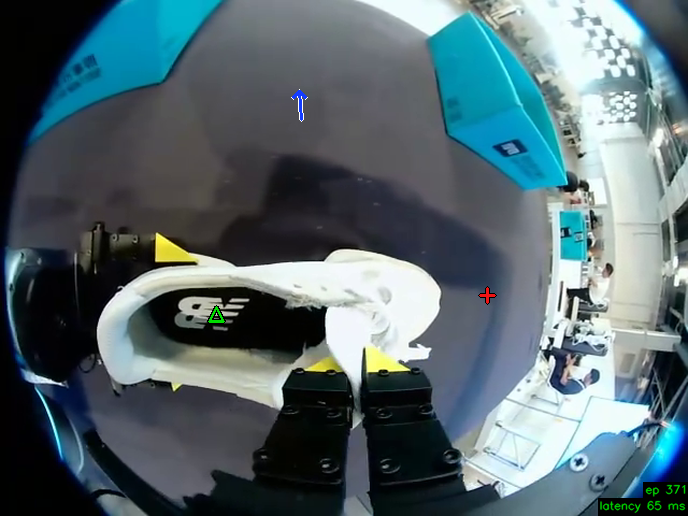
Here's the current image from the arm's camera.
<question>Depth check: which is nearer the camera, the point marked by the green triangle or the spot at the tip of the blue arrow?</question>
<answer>The point marked by the green triangle</answer>
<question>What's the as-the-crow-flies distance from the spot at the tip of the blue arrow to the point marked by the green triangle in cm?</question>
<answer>24.0 centimeters</answer>
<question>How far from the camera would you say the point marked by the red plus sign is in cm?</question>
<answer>37.3 centimeters</answer>
